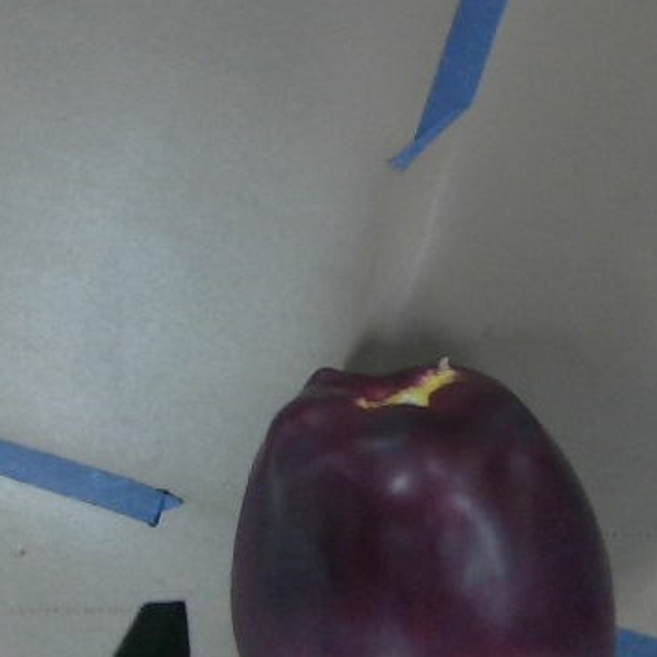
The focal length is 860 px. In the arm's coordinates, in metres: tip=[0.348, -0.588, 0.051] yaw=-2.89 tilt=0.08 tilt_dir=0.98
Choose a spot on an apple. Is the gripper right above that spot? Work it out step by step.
Apple: pixel (426, 574)
Spot straight below the gripper: (444, 615)
Gap right in the picture ≈ -0.003 m
Gap up in the picture ≈ 0.010 m
Picture right, in the arm's axes = (cos(yaw), sin(yaw)) = (cos(-2.89), sin(-2.89)) = (-0.969, -0.249)
Picture up, in the arm's axes = (-sin(yaw), cos(yaw)) = (0.249, -0.969)
Move = gap right × picture right + gap up × picture up = -0.003 × (-0.969, -0.249) + 0.010 × (0.249, -0.969) = (0.005, -0.009) m
Goal = tip + move = (0.348, -0.588) + (0.005, -0.009) = (0.353, -0.597) m
Length of the move = √(0.005² + (-0.009)²) = 0.010 m
Lined up (within 0.02 m)? 0.010 < 0.02, so yes
